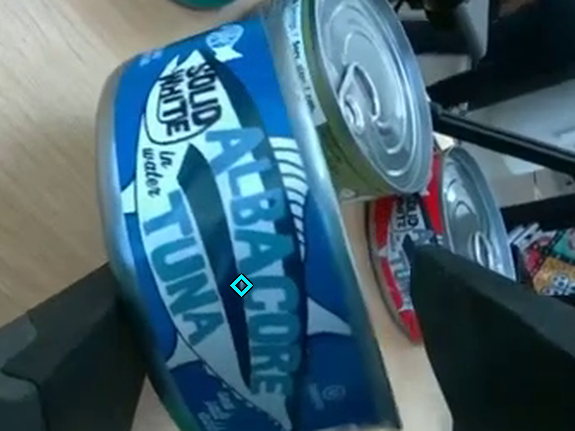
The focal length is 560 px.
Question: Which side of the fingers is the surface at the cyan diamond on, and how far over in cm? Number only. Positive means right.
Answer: -0.9

